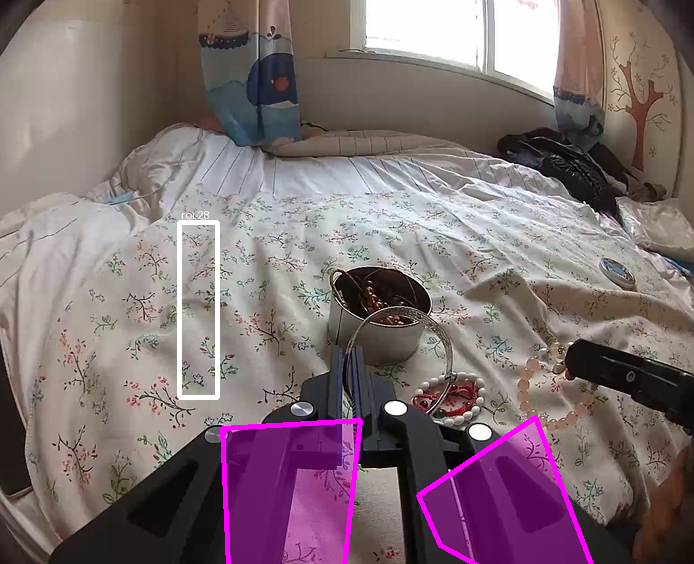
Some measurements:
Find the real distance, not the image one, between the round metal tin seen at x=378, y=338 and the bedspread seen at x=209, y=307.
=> 187 mm.
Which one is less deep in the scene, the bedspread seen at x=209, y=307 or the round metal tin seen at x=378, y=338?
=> The round metal tin.
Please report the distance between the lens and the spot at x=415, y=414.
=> 74 mm.
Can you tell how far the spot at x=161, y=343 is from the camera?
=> 212 mm.
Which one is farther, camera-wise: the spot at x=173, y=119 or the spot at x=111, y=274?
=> The spot at x=173, y=119.
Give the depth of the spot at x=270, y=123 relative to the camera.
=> 822 mm.
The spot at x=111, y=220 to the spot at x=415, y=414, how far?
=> 518 mm.
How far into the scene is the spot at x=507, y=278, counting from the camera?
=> 316 mm.
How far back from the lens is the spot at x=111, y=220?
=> 335 mm.
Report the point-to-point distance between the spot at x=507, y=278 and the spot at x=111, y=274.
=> 505 mm.
